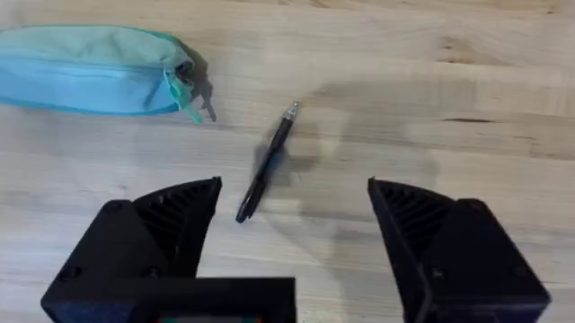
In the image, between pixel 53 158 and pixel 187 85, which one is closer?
pixel 187 85

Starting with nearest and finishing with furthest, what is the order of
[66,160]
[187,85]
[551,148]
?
1. [187,85]
2. [551,148]
3. [66,160]

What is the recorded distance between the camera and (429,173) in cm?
36.0

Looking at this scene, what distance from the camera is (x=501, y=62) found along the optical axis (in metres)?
0.34

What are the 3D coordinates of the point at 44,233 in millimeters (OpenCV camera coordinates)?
(-293, 92, 389)

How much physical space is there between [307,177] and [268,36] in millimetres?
158

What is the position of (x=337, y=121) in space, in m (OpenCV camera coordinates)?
(0.050, -0.038, 0.358)

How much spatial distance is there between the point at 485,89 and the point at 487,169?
0.09 m

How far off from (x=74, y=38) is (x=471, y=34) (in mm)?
381

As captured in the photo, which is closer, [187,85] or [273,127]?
[187,85]

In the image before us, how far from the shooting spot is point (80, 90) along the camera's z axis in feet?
0.94

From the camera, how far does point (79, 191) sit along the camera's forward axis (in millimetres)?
380

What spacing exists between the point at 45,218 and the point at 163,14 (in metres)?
0.27

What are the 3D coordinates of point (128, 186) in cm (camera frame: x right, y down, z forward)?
(-18.7, 3.4, 37.7)

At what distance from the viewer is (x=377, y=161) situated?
0.36 metres

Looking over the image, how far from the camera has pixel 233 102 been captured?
1.181 feet

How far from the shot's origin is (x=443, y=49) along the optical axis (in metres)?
0.34

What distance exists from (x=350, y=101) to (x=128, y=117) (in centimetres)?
24.7

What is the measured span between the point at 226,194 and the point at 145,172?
0.316 feet

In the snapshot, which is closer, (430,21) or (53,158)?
(430,21)

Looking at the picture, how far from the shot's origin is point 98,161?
37.5cm

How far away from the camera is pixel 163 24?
0.35 metres

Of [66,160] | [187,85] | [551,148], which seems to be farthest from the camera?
[66,160]
